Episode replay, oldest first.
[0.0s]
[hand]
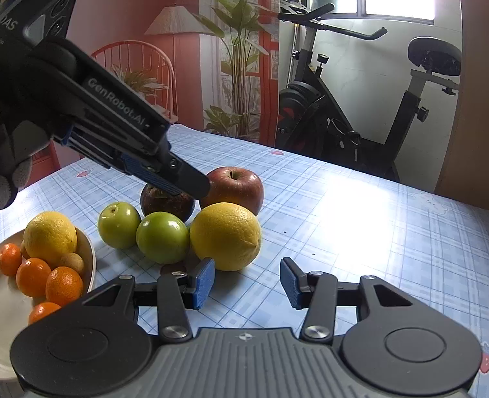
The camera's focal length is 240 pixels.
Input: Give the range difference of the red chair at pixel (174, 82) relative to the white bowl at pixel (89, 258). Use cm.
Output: 67.8 centimetres.
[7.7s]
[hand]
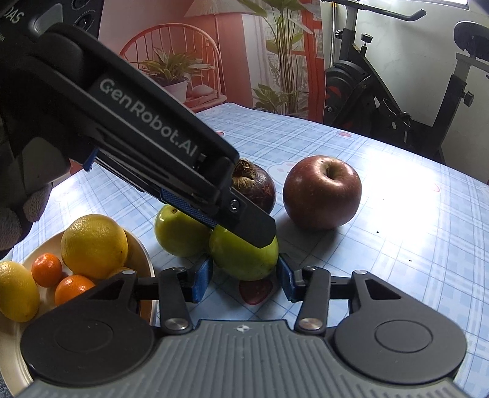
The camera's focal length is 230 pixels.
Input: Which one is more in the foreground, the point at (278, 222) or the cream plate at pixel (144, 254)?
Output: The cream plate at pixel (144, 254).
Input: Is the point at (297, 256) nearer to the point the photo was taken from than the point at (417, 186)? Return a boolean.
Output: True
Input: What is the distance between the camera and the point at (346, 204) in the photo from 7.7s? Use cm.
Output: 15.5 centimetres.
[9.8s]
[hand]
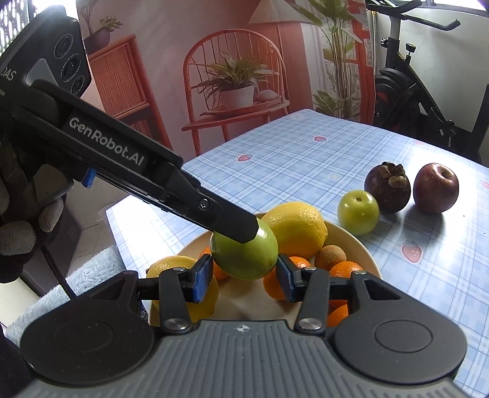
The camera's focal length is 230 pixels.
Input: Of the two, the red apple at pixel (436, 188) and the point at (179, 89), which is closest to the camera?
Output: The red apple at pixel (436, 188).
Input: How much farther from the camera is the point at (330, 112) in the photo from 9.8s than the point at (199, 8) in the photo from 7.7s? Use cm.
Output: 34.6 centimetres.
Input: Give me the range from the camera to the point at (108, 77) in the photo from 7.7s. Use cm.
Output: 4.7 centimetres.
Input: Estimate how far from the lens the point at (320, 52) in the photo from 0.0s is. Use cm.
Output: 118.3 centimetres.
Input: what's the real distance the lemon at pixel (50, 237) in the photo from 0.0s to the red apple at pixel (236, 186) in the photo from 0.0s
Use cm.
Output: 18.3 centimetres.
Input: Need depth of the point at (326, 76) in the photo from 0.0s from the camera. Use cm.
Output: 121.8 centimetres.
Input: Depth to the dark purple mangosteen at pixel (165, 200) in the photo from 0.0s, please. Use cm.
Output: 22.2 centimetres.
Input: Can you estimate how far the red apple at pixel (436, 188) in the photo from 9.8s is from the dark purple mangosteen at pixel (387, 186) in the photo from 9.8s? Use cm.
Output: 6.6 centimetres.
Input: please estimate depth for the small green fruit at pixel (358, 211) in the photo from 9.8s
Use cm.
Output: 20.3 centimetres.
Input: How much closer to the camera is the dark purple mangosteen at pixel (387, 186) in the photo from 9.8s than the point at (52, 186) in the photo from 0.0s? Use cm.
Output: 13.8 centimetres.
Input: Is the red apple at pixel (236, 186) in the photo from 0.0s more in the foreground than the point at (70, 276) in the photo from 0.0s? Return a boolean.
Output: False
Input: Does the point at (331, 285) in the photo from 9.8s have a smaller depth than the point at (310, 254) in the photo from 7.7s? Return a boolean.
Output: True
